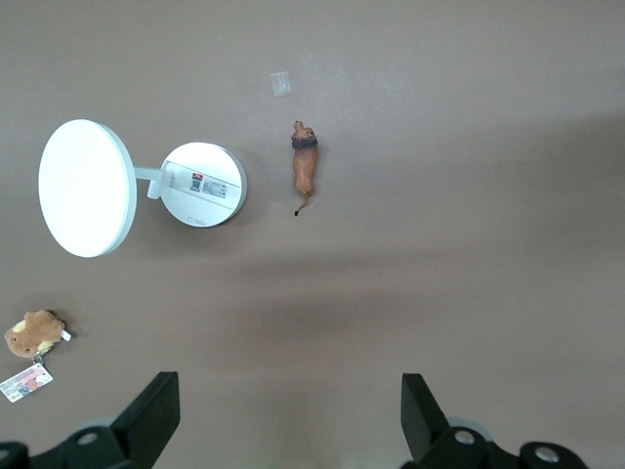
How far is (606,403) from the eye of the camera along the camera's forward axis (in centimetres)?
60.3

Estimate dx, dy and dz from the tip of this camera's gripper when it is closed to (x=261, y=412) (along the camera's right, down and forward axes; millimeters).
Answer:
(-80, 227, 461)

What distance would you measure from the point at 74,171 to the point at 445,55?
0.47 metres

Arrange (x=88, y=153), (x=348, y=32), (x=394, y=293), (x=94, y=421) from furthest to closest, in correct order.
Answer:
(x=94, y=421), (x=394, y=293), (x=348, y=32), (x=88, y=153)

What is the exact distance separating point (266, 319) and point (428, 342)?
0.26 m

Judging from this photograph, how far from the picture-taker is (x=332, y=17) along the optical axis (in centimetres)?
51.0

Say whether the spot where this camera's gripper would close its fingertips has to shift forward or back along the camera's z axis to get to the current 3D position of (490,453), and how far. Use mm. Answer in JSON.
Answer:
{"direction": "back", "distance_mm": 65}

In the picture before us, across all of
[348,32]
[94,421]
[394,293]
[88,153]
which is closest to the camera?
[88,153]

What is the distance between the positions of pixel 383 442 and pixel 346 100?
1.798ft

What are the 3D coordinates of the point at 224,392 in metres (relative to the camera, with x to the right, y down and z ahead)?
(-0.150, 0.252, 0.619)

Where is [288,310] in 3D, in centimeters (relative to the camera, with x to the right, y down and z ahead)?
(-4.2, 11.1, 58.9)

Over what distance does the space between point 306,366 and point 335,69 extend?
0.45 m

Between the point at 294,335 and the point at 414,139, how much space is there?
0.35m

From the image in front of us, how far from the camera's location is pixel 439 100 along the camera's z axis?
526mm

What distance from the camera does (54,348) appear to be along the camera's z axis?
0.61 metres

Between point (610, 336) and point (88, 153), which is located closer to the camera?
point (88, 153)

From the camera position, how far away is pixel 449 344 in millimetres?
592

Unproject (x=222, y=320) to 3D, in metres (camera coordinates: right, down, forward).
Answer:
(-0.147, 0.130, 0.596)

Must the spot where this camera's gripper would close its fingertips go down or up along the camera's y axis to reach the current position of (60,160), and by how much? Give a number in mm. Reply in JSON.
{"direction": "up", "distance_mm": 131}

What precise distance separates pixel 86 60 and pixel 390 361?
0.63 meters

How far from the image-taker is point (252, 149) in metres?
0.55

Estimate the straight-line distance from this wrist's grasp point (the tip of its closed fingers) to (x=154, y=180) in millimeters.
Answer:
345

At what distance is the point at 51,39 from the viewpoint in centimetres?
52.5

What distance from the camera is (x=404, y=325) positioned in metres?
0.59

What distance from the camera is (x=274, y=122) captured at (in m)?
0.54

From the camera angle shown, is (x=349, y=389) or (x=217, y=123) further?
(x=349, y=389)

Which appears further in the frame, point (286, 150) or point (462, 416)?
point (462, 416)
